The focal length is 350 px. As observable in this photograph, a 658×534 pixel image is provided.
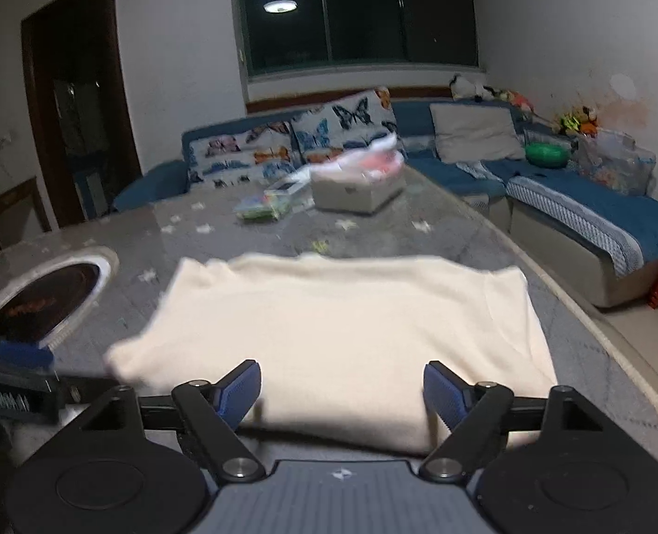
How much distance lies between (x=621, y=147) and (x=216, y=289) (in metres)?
1.914

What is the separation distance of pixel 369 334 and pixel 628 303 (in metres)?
1.579

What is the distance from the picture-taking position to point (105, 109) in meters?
3.021

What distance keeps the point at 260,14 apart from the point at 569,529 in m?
3.092

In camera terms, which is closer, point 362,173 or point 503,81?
point 362,173

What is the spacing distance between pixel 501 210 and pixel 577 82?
1.144 meters

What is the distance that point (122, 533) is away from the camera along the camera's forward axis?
1.26 inches

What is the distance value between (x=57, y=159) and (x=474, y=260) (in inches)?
114.44

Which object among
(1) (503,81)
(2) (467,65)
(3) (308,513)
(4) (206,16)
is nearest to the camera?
(3) (308,513)

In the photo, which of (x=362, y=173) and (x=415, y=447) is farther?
(x=362, y=173)

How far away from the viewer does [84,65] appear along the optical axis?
2641mm

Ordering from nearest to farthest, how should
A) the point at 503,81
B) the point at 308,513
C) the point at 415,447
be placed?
the point at 308,513, the point at 415,447, the point at 503,81

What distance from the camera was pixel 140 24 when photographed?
1566mm

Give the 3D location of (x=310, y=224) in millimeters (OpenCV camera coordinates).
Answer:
(-23, -51, 416)

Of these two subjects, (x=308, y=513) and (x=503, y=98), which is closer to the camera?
(x=308, y=513)

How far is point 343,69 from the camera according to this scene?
2.349m

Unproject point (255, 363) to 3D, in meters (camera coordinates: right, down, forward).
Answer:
(-0.028, 0.036, 0.125)

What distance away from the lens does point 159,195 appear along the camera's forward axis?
56.84 inches

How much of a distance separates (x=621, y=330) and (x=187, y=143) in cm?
242.5

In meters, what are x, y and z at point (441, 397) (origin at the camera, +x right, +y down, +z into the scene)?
(0.038, 0.044, 0.108)

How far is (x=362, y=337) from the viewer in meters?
0.198

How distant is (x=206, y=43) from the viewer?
1.746m

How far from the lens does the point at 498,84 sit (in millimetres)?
2408
